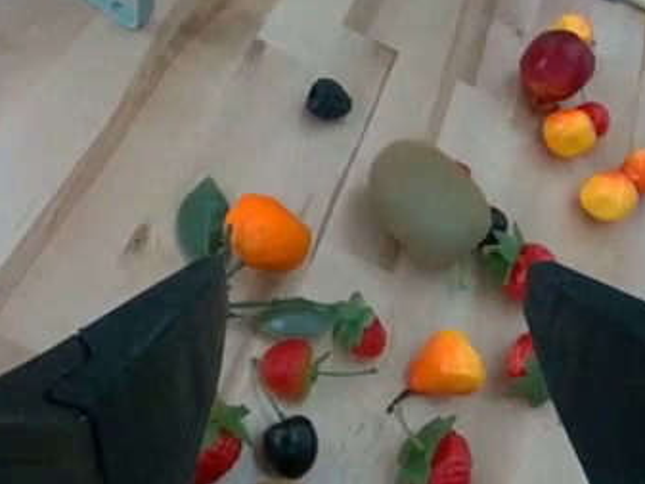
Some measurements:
Prompt: Is pulling the brown kiwi at <429, 196> to the left in the photo a way to move it away from the orange fruit at <266, 232>?
Response: no

Prompt: If a scanner read the photo column by column starting from the left, which would it reach first: the orange fruit at <266, 232> or the brown kiwi at <429, 196>?
Response: the orange fruit

